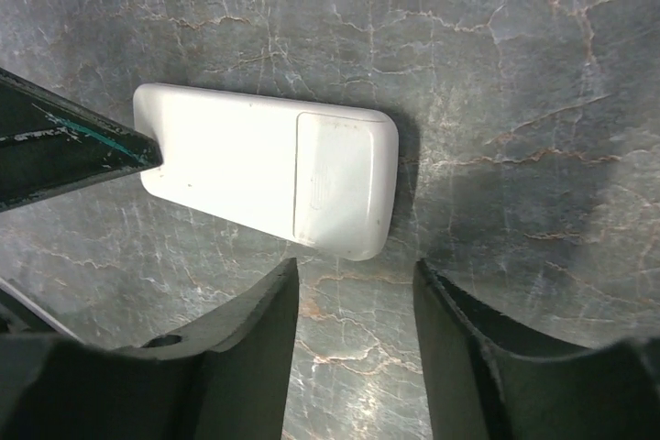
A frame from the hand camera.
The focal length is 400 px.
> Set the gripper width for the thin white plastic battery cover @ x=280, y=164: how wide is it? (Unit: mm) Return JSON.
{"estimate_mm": 52}
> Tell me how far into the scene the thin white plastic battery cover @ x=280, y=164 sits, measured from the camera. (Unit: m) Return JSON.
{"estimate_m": 0.150}
